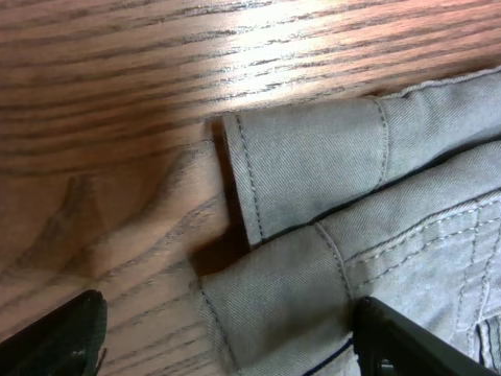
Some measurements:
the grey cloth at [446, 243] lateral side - right
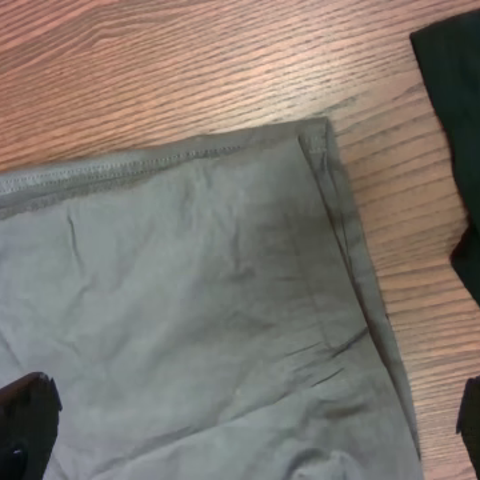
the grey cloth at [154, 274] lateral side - left
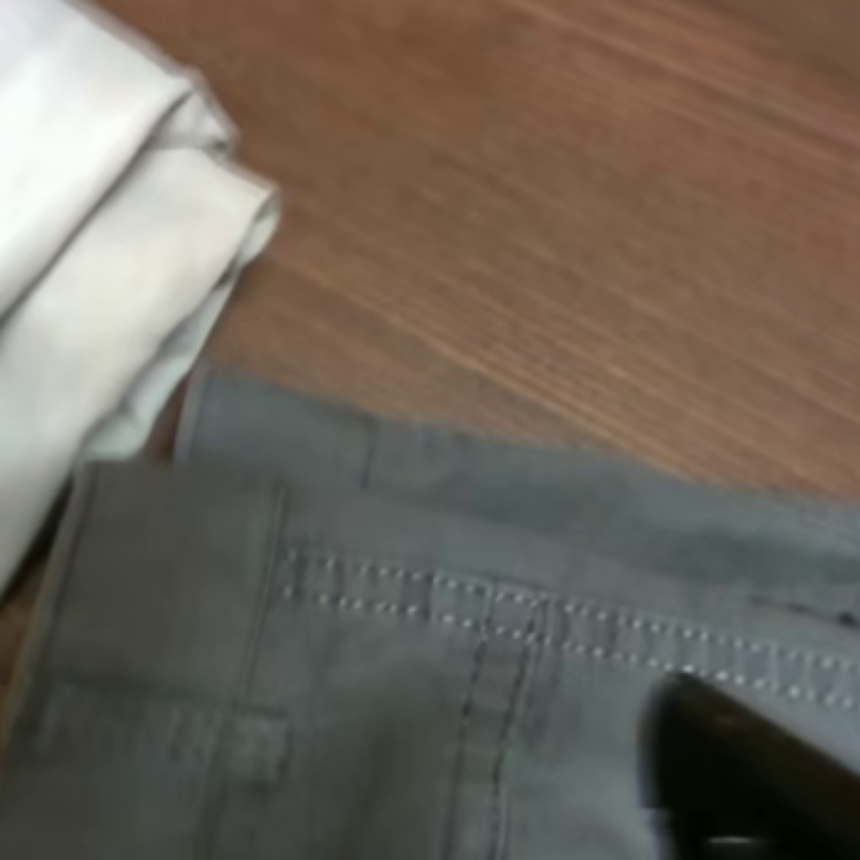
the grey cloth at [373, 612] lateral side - right
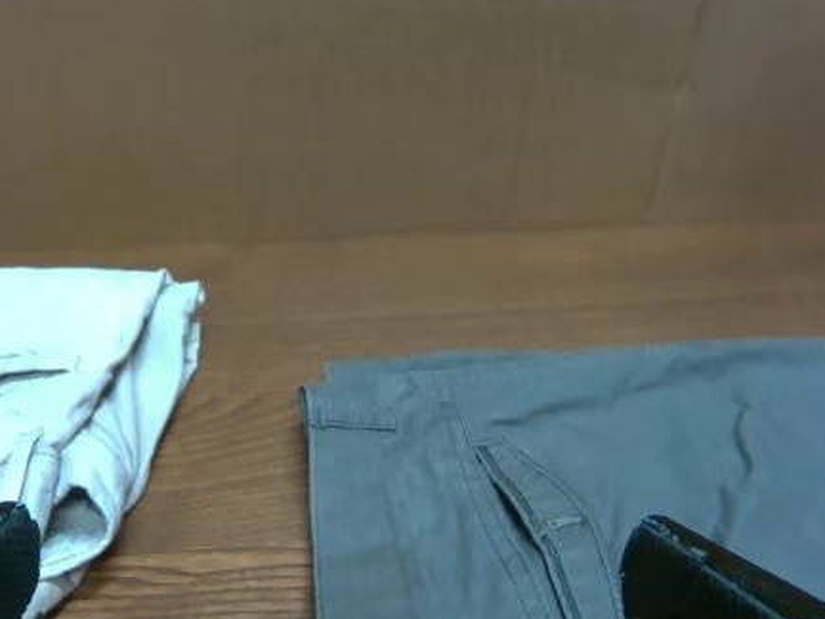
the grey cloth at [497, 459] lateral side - right
